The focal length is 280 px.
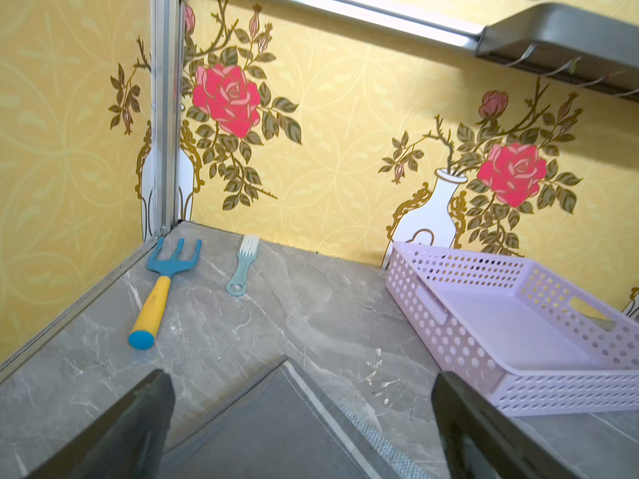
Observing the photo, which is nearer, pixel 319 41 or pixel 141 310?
pixel 141 310

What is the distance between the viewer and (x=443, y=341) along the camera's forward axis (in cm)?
37.7

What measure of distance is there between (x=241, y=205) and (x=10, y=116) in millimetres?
355

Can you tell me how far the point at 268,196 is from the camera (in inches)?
21.87

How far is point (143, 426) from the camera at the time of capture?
0.263 ft

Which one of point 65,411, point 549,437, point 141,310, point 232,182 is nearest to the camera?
point 65,411

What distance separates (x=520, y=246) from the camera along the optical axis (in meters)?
0.62

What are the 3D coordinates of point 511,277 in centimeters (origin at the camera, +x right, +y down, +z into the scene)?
(39.0, 7.1, 60.0)

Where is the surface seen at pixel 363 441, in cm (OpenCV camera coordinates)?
(3.6, 16.3, 24.7)

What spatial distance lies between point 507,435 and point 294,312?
0.35 meters

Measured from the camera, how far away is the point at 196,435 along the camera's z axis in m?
0.23

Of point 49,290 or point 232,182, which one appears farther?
point 232,182

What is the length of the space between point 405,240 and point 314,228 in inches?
7.69

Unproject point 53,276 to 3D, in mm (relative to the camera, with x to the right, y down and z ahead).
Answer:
(-333, 43, 319)

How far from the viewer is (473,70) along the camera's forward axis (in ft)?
1.57

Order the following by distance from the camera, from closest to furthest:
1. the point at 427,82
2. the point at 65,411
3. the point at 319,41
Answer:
the point at 65,411
the point at 319,41
the point at 427,82

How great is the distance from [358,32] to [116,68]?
14.50 inches

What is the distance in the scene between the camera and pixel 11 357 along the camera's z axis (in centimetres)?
27.9

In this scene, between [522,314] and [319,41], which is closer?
[319,41]

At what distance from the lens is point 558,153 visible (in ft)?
1.77

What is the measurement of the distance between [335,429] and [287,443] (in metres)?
0.04

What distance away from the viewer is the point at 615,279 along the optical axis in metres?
0.65

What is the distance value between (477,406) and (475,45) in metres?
0.53
